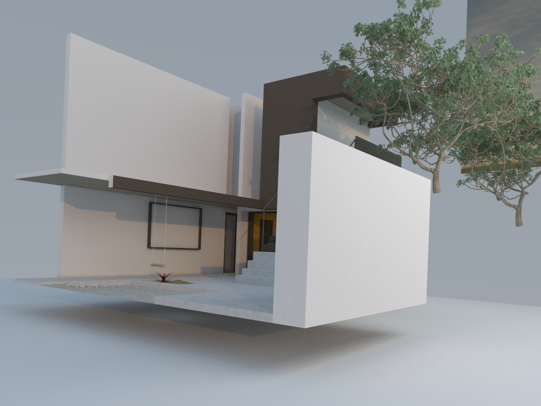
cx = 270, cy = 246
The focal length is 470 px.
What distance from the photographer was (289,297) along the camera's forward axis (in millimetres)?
5719

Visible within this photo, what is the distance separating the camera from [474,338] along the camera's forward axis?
29.3 ft

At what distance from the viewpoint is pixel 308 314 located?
5626mm

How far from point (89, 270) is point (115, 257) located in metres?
0.80

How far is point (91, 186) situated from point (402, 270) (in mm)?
7533

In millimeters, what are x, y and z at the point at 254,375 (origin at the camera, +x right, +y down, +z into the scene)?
(-193, 1587, 5787)

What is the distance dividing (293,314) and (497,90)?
25.8ft

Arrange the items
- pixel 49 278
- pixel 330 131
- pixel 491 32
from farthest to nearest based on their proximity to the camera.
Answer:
pixel 491 32 → pixel 330 131 → pixel 49 278

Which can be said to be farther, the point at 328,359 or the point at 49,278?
the point at 49,278

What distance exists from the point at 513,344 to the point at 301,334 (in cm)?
386

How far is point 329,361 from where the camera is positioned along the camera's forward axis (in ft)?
21.8

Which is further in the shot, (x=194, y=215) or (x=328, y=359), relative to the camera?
(x=194, y=215)

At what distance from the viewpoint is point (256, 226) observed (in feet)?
50.8

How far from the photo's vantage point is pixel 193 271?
14.4m

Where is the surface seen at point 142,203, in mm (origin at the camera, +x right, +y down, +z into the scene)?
(-3512, -1207, 12841)

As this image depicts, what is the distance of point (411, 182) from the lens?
8146mm

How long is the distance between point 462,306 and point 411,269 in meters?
7.18

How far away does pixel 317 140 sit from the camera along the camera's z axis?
5678 millimetres

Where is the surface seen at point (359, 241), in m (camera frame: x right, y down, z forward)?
(1.27, -0.08, 6.63)

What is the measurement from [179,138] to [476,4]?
17.1 meters

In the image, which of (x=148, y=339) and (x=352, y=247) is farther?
(x=148, y=339)

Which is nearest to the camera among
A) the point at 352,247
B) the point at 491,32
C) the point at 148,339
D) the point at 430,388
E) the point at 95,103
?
the point at 430,388

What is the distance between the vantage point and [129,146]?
12.4 metres
